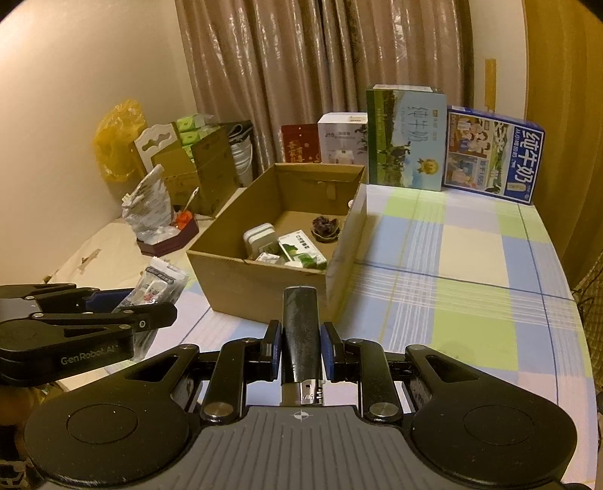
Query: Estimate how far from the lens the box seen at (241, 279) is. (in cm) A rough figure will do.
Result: 38 cm
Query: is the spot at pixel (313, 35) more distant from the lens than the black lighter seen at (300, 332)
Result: yes
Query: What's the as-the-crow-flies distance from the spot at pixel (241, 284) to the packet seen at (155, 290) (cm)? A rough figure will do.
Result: 20 cm
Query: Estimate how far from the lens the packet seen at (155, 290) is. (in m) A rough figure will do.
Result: 0.20 m
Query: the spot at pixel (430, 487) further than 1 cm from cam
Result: yes
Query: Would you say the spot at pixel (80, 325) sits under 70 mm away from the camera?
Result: no
